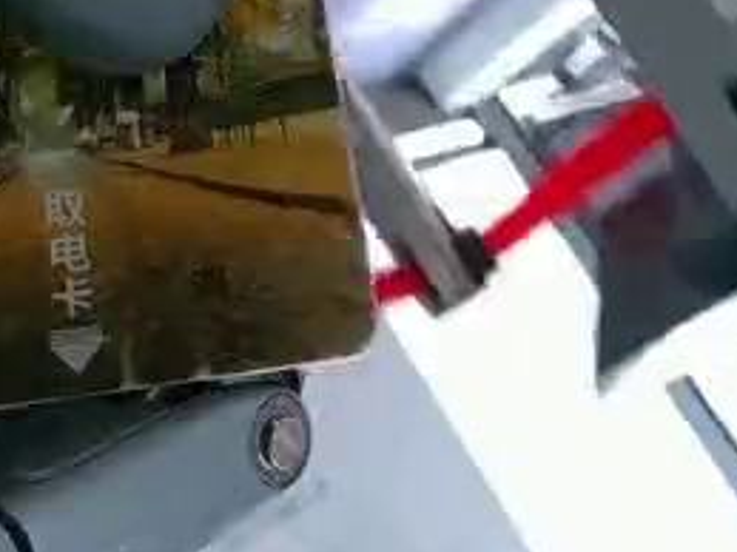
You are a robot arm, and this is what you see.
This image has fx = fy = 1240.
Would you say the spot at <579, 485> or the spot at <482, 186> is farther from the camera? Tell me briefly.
The spot at <482, 186> is the farther one.
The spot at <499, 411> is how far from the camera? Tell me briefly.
Looks like 3.26 meters.
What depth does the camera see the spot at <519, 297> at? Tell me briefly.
Its depth is about 3.57 meters.
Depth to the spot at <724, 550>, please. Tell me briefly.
It's 3.61 meters away.
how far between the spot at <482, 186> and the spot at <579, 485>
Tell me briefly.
It's about 1.01 meters.
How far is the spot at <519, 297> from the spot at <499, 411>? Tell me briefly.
Around 0.43 meters, point to point.
